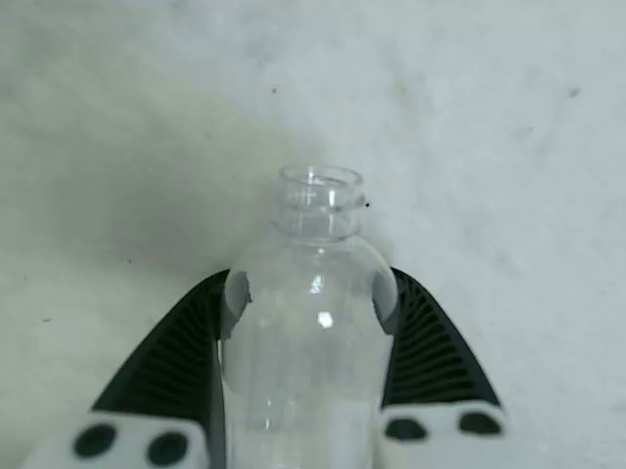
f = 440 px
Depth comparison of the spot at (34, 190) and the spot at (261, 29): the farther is the spot at (34, 190).
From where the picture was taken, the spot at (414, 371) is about 93 millimetres away.
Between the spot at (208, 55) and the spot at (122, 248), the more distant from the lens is the spot at (122, 248).
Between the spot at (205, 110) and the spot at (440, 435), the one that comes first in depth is the spot at (440, 435).
